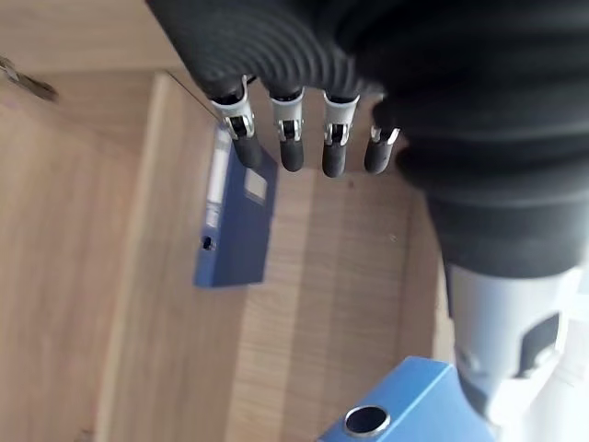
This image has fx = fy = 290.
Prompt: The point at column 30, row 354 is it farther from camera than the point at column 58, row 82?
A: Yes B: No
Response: A

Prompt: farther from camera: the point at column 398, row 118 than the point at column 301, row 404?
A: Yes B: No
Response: B

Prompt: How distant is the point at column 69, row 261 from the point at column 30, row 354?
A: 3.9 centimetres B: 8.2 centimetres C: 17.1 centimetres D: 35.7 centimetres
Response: C

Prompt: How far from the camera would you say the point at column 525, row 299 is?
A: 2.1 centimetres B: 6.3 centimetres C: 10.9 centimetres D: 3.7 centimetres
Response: B

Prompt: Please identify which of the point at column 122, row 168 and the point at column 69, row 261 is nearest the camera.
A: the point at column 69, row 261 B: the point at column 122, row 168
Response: A

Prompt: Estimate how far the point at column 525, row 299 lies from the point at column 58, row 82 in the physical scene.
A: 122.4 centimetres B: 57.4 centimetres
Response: B

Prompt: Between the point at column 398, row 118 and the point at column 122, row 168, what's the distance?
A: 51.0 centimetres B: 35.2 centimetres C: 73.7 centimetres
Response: C

